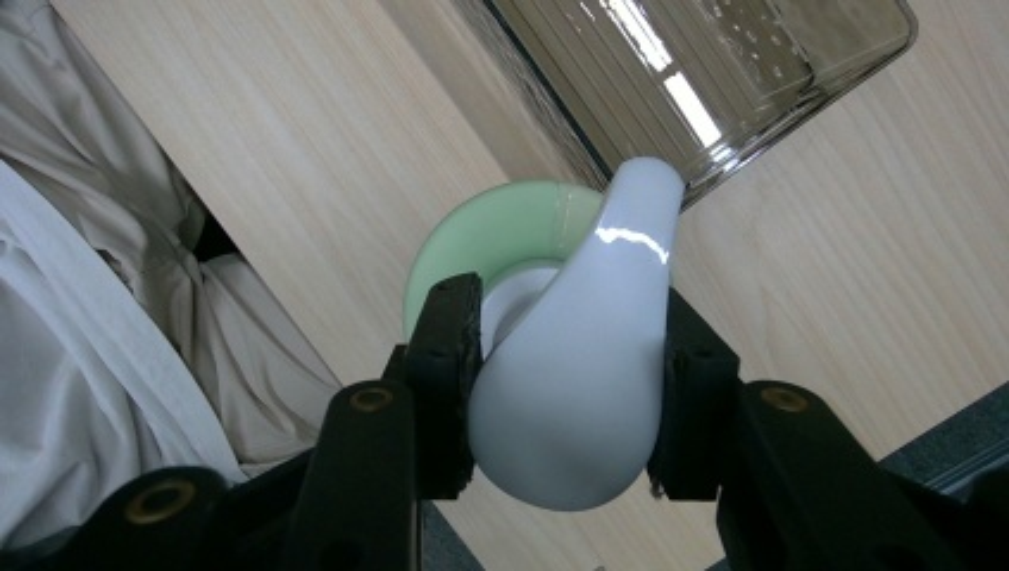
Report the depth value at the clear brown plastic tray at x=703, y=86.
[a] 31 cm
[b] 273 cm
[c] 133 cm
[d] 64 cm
[a] 31 cm

